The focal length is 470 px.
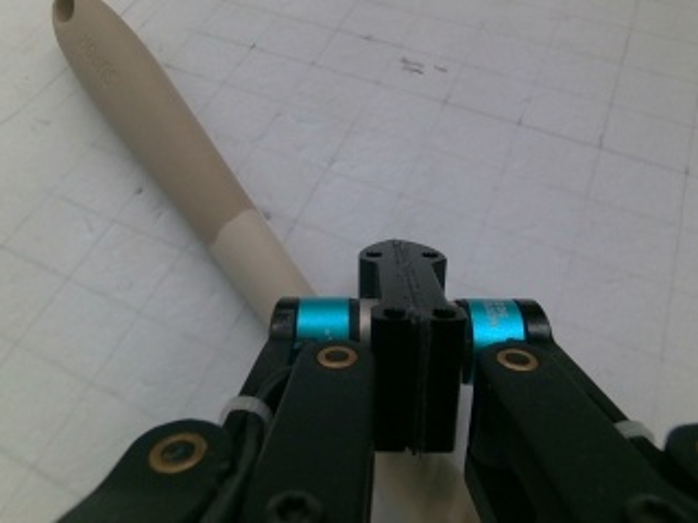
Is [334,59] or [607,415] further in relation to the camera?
[334,59]

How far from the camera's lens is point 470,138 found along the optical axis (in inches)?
5.60

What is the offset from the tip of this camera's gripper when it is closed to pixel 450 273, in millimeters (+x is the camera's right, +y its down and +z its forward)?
(15, -3, 8)

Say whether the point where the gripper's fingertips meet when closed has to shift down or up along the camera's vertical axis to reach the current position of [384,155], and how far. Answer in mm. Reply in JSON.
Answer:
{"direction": "up", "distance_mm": 38}

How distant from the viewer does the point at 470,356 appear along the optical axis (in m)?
0.07

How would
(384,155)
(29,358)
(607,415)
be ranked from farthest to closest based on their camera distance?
(384,155), (29,358), (607,415)

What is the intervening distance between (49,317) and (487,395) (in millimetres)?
109

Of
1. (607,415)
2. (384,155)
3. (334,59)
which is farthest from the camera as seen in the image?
(334,59)

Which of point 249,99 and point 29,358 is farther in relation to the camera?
point 249,99

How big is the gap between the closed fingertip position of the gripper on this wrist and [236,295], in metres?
0.04

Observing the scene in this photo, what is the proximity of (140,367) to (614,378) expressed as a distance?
0.11 m

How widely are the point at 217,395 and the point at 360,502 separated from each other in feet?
0.23

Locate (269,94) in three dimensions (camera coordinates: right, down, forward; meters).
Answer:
(-0.026, -0.055, 0.155)

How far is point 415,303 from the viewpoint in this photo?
7.6cm

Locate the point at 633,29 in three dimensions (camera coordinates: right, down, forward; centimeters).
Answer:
(10.0, -8.2, 16.4)

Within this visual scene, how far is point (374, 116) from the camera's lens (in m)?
0.15

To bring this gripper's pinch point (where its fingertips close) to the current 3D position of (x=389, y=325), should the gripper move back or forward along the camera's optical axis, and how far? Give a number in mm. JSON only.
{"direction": "back", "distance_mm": 41}

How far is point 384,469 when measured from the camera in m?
0.09

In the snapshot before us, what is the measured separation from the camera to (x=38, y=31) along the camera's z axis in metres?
0.17

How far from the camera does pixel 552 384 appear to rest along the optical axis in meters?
0.06

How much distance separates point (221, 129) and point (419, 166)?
0.06 meters

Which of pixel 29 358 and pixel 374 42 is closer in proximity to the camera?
pixel 29 358

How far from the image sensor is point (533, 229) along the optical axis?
12.6 cm

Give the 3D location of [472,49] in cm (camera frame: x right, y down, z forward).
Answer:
(4.3, -7.4, 16.2)

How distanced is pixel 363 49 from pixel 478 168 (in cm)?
6.3

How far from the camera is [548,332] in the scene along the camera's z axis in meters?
0.07

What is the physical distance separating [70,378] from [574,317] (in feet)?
0.40
